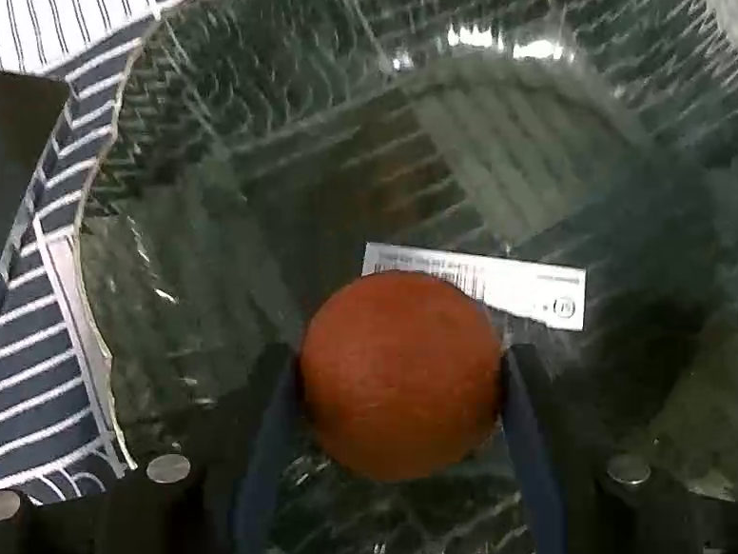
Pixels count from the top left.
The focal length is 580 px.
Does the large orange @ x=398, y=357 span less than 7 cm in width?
yes

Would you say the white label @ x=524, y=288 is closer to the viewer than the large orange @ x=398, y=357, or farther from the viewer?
farther

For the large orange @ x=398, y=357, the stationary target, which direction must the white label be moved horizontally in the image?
left

